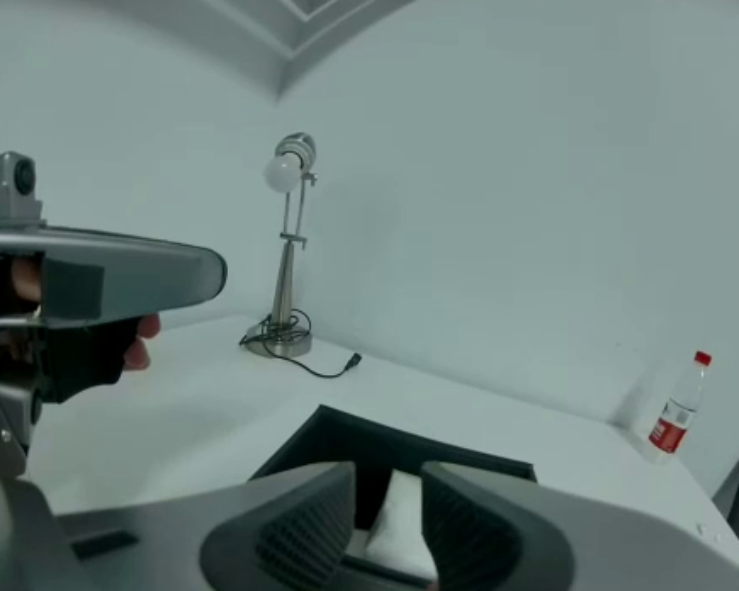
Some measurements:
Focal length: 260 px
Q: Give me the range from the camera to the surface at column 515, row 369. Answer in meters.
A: ~0.479 meters
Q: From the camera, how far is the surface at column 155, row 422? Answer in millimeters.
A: ~256 millimeters
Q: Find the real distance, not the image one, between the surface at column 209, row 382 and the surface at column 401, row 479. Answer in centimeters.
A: ~35.3 centimeters
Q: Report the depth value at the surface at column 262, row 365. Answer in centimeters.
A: ~46.0 centimeters
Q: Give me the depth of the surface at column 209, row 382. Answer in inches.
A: ~14.6 inches
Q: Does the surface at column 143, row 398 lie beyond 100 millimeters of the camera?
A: Yes
